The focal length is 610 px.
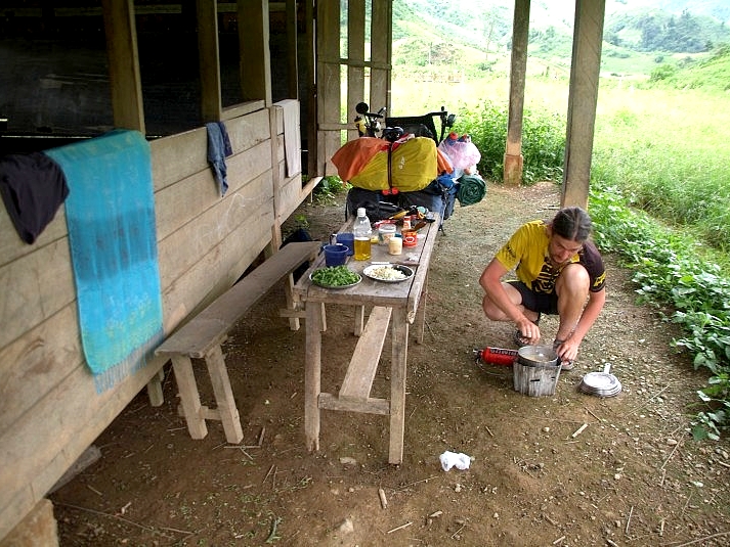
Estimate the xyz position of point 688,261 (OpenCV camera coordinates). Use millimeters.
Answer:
(2979, -113, 5626)

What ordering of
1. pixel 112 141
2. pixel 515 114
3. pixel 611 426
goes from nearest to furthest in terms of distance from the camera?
1. pixel 112 141
2. pixel 611 426
3. pixel 515 114

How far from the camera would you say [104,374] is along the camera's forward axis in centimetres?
271

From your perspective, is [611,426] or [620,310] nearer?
[611,426]

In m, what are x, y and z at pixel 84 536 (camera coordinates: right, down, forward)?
(-1.26, 1.18, 2.72)

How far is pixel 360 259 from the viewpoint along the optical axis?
3.53m

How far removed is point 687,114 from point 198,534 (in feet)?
45.0

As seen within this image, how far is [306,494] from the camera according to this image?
301cm

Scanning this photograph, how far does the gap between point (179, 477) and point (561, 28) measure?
34.0 meters

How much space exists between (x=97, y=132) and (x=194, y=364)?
4.32 m

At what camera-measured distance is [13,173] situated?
2.06 meters

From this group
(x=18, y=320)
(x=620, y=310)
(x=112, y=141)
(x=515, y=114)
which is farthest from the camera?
(x=515, y=114)

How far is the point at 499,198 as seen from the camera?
894 centimetres

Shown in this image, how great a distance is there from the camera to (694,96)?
15.1m

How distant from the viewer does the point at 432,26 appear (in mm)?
30189

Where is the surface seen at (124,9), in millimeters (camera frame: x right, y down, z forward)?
(-1151, -1264, 2898)

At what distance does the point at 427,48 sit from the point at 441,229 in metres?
19.7

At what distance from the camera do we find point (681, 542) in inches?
108

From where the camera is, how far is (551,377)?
3806mm

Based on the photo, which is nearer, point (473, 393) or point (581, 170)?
point (473, 393)

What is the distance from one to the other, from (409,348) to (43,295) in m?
2.80

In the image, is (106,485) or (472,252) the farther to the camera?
(472,252)

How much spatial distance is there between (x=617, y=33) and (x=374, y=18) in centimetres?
3024
